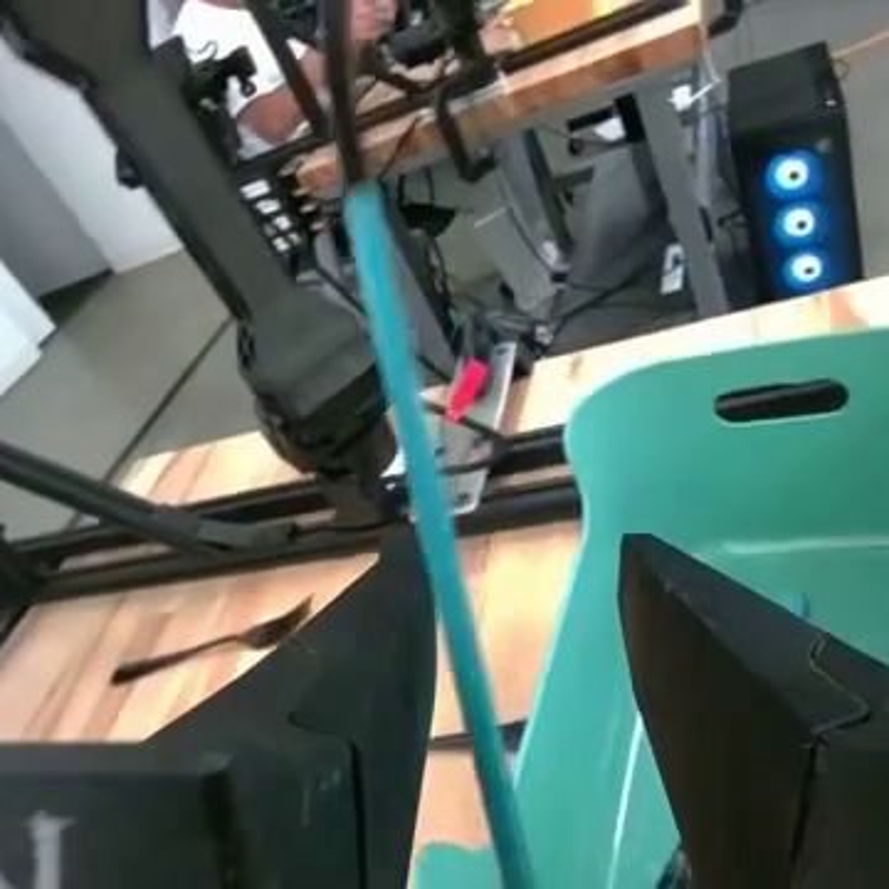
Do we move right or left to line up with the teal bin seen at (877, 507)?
Right.
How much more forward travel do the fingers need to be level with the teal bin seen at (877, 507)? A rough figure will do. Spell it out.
Twenty-five centimetres.
